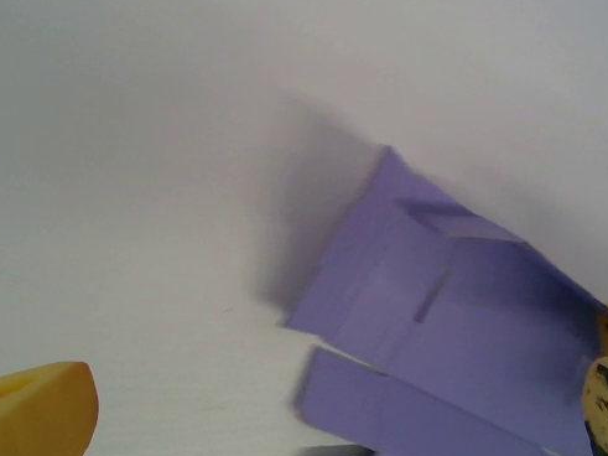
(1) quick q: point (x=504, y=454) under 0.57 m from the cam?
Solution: yes
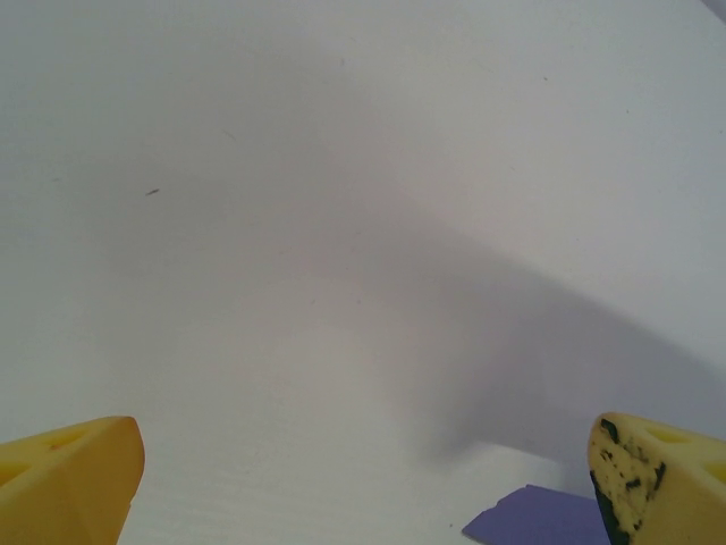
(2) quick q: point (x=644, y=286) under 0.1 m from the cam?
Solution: no
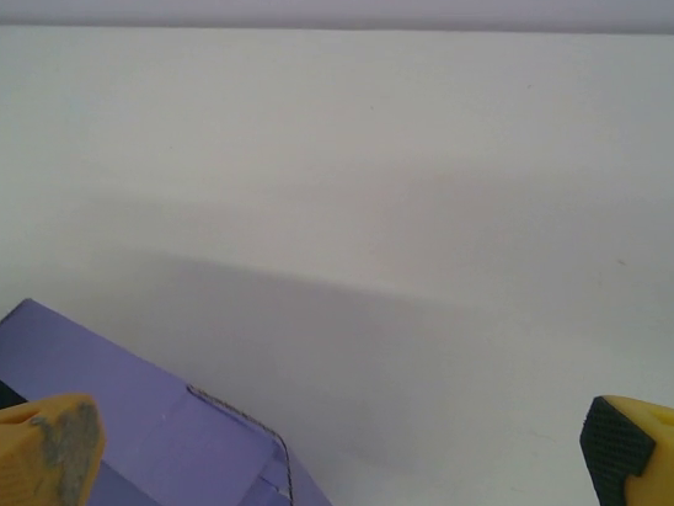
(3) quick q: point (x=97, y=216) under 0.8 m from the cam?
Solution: yes
